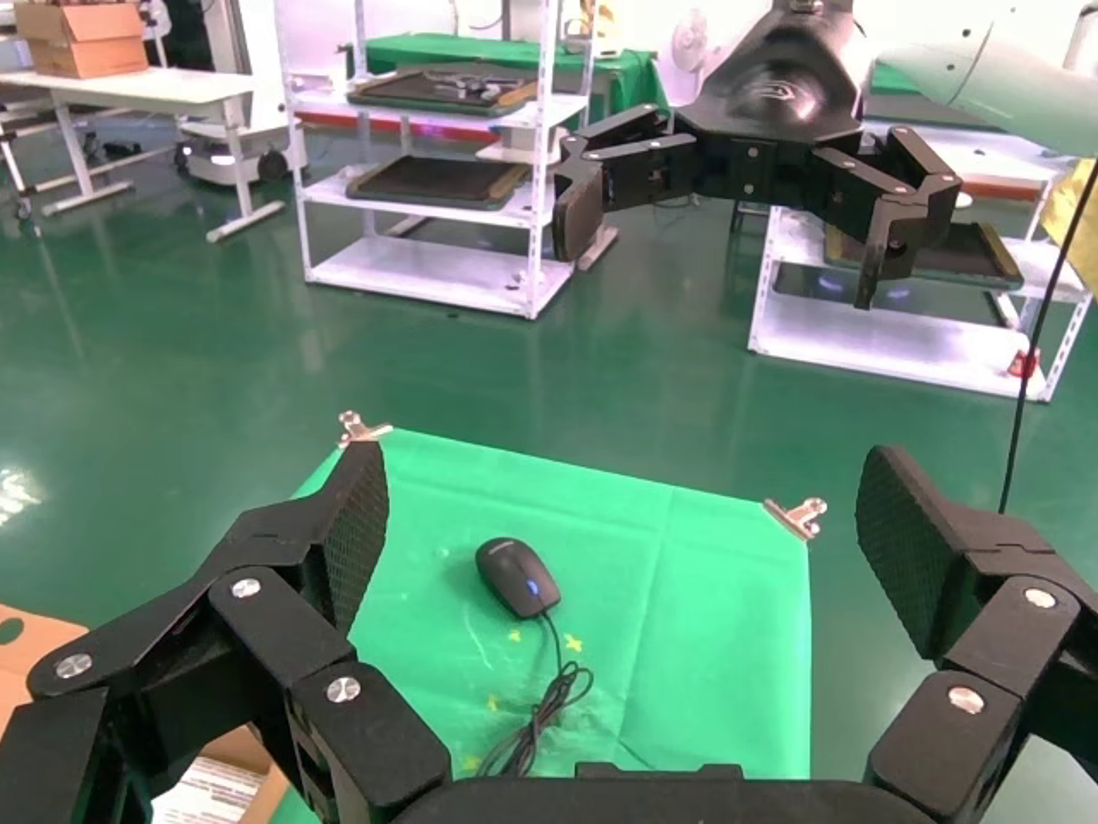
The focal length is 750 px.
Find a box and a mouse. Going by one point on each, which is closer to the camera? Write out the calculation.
Box: at (72, 42), depth ≈ 277.0 cm
Mouse: at (517, 575), depth ≈ 74.6 cm
Comparison: 74.6 < 277.0
Closer: mouse
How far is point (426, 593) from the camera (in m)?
0.76
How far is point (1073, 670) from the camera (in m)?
0.10
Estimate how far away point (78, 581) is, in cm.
153.3
